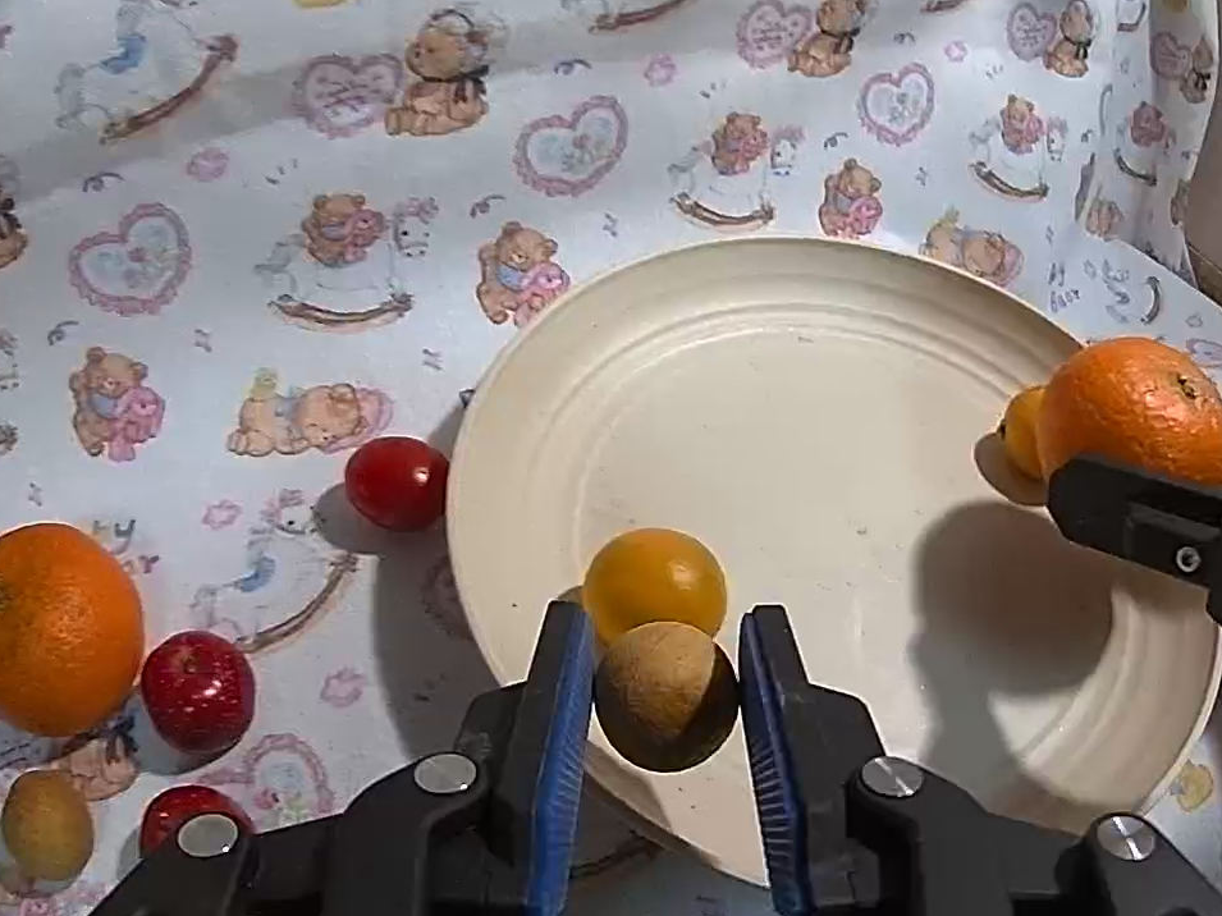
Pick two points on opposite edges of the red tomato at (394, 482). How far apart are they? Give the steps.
True size ≈ 2.3 cm
Edge pixels: (389, 531), (399, 436)
Size in pixels = √((399 − 389)² + (531 − 436)²) = 96 px
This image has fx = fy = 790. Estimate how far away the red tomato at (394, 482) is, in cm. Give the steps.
Distance = focal length × true size ÷ size in pixels = 790 × 2.3 ÷ 96 = 18.9 cm
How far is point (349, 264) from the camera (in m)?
0.21
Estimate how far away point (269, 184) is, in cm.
18.3
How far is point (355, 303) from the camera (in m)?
0.22
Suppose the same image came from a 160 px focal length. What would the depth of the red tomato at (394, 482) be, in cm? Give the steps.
Distance = focal length × true size ÷ size in pixels = 160 × 2.3 ÷ 96 = 3.8 cm
